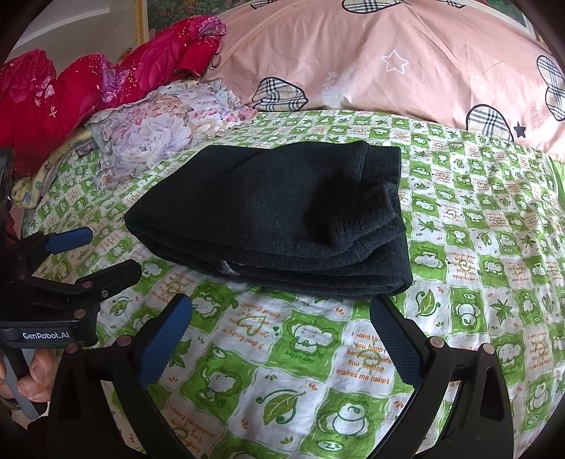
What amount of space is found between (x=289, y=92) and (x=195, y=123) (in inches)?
10.05

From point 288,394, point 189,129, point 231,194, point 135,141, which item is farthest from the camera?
point 189,129

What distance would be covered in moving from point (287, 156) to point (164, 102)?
50.2 centimetres

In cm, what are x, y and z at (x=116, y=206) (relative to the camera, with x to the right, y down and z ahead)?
(-29.7, -4.9, 31.0)

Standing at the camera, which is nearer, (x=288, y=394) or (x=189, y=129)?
(x=288, y=394)

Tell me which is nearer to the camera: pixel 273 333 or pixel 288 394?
pixel 288 394

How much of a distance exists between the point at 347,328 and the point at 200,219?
0.129 meters

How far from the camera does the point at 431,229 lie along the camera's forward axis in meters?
0.186

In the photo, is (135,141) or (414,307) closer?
(414,307)

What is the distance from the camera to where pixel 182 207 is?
0.169 m

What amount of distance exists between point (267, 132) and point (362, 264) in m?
0.406

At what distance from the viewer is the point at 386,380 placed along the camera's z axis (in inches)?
3.81

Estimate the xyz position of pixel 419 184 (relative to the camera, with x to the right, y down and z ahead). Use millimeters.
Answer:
(199, -70, 260)

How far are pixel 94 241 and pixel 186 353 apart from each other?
25.5 centimetres

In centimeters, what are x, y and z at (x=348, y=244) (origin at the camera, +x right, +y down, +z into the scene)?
(3.9, 0.6, 12.0)

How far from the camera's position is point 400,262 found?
0.396 ft

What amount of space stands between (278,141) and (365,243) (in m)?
0.324

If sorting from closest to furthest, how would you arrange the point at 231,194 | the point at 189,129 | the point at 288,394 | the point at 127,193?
1. the point at 288,394
2. the point at 231,194
3. the point at 127,193
4. the point at 189,129

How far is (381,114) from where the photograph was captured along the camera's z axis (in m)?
0.381

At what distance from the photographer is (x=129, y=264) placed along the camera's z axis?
0.403ft

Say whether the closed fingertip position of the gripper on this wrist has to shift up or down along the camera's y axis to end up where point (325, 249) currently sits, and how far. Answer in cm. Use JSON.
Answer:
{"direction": "up", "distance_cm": 2.7}

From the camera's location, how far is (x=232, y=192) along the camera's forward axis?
0.161 m

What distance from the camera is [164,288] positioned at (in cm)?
16.7

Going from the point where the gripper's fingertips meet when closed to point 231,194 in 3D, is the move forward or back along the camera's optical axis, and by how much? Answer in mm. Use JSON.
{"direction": "forward", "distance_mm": 32}

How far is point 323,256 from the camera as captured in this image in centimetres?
12.5

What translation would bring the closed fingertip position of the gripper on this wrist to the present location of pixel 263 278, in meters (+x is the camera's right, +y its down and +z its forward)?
(-0.013, -0.003, 0.027)

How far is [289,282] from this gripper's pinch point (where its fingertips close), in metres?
0.025
